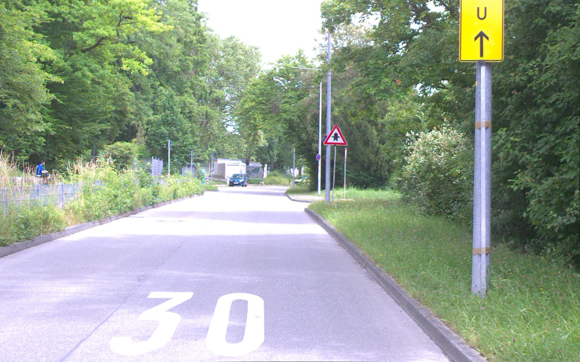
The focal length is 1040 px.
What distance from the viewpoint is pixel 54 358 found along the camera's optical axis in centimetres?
806

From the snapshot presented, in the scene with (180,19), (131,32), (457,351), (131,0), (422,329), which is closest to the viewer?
(457,351)

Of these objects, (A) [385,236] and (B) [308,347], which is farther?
(A) [385,236]

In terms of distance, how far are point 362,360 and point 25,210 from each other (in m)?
11.5

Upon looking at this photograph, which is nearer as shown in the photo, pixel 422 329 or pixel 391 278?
pixel 422 329

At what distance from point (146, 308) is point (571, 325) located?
15.8 feet

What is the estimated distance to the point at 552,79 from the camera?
11670 mm

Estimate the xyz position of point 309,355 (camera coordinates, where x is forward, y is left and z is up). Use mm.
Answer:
(8272, -170, -1417)

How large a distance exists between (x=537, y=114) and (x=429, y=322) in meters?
4.21

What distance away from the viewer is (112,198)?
27041mm

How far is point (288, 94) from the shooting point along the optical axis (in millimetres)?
79066

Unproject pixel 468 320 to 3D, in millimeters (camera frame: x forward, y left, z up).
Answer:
(8861, -1542, -1222)

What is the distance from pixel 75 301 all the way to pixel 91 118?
43.0 m

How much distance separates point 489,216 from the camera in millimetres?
16571

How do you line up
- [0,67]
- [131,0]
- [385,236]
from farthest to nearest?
[131,0]
[0,67]
[385,236]

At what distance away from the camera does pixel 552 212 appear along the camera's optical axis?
11.8m

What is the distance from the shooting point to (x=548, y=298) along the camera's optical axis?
855cm

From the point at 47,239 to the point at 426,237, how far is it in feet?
22.3

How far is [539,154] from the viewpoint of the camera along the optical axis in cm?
1335

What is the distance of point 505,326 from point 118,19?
46868 millimetres

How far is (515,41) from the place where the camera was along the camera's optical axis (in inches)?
479

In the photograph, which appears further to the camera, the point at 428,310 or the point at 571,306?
the point at 428,310

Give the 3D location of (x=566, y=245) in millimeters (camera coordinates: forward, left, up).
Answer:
(12004, -3225, -789)
